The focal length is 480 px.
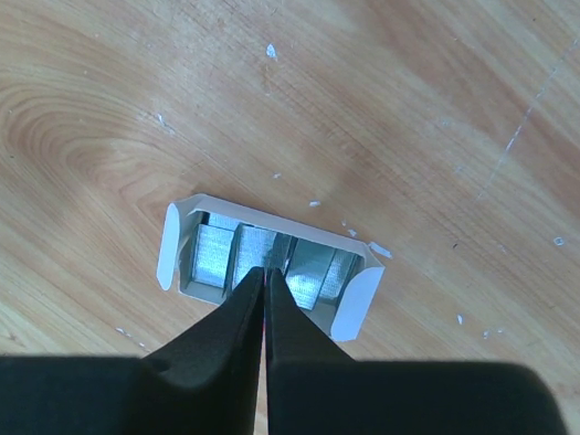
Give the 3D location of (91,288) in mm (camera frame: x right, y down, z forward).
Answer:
(-75, 27, 177)

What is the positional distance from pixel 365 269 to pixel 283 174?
3.8 cm

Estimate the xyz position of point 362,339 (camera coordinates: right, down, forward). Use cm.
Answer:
(2.6, 4.4, 17.1)

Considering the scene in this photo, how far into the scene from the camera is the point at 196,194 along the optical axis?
155mm

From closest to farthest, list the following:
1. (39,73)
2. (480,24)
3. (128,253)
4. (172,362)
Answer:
(172,362), (480,24), (39,73), (128,253)

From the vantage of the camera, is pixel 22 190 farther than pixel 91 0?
Yes

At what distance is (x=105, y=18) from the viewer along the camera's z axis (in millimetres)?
134

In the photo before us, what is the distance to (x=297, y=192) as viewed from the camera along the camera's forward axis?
0.150 metres

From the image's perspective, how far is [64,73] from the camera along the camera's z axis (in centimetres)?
14.3

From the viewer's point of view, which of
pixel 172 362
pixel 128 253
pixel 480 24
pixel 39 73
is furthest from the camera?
pixel 128 253

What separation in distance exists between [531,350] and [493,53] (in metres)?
0.102

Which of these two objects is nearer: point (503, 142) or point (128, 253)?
point (503, 142)

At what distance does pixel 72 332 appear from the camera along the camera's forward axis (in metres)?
0.187

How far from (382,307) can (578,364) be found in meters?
0.071

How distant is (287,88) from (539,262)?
95 millimetres

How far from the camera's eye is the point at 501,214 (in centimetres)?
14.5

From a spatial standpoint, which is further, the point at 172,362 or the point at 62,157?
the point at 62,157

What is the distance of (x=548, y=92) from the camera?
12.9cm

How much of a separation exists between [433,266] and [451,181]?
3.0 centimetres

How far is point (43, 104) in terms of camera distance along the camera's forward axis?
0.485ft

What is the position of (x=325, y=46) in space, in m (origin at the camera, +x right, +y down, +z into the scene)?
(0.010, -0.047, 0.130)

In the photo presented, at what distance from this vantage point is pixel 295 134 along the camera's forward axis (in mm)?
142

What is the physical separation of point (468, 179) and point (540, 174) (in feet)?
0.066
